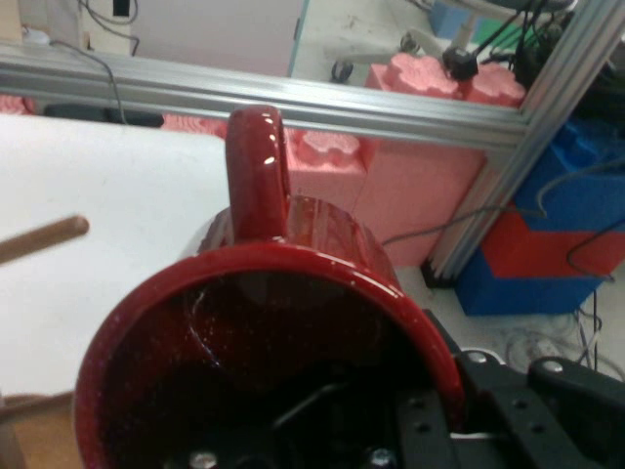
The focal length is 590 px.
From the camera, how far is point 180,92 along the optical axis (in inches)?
36.48

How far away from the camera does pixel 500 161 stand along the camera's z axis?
3.873 feet

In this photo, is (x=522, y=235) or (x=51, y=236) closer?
(x=51, y=236)

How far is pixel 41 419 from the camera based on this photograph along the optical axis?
461mm

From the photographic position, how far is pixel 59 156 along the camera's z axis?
673 millimetres

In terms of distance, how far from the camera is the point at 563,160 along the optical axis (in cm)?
112.9

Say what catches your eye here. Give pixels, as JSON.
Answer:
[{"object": "red mug", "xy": [263, 332]}]

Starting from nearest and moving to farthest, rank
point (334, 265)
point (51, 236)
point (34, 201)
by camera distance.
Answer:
point (334, 265) < point (51, 236) < point (34, 201)

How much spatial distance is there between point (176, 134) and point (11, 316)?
310 mm

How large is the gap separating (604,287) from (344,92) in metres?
1.064

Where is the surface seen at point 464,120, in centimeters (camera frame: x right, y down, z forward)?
(27.2, -20.4, 106.9)

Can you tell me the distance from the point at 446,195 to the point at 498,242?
0.155m

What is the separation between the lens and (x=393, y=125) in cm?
104.5

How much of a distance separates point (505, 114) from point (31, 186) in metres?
0.840

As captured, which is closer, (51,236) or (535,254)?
(51,236)

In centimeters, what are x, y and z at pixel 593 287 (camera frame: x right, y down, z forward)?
(67.4, 13.0, 143.6)

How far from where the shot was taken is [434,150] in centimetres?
118.8

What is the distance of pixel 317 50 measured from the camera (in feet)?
7.212
